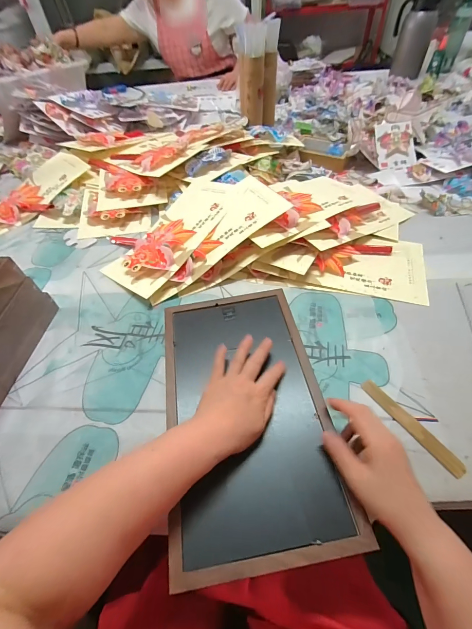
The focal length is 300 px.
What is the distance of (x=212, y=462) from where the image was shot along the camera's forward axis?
303 mm

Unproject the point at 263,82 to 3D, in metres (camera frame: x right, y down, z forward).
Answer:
(0.082, -0.691, 0.882)

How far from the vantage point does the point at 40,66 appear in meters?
1.299

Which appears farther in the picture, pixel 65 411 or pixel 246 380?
pixel 65 411

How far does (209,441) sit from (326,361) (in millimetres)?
236

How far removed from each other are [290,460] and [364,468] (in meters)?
0.078

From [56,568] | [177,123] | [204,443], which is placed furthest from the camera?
[177,123]

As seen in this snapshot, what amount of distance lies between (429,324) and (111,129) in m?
1.114

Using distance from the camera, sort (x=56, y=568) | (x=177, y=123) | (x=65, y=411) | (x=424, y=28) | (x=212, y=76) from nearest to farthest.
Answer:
(x=56, y=568) < (x=65, y=411) < (x=177, y=123) < (x=424, y=28) < (x=212, y=76)

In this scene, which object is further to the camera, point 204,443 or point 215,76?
point 215,76

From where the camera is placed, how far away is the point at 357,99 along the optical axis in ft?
3.501

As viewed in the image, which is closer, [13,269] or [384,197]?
[13,269]

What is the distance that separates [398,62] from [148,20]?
1.222 meters

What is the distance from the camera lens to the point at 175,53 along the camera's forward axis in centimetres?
152.6

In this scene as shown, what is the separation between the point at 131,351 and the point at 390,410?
15.87 inches

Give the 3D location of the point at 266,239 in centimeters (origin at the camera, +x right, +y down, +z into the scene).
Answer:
(5.7, -14.0, 55.0)

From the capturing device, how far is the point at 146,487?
266mm

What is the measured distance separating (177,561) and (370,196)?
2.618 feet

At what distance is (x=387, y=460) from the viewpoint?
0.283m

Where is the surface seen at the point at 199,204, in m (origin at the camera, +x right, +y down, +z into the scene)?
(-0.081, -0.247, 0.664)

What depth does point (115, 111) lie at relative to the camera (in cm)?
105.5

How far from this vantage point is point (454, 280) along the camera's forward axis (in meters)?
0.555

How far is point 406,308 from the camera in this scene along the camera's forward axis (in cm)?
52.5
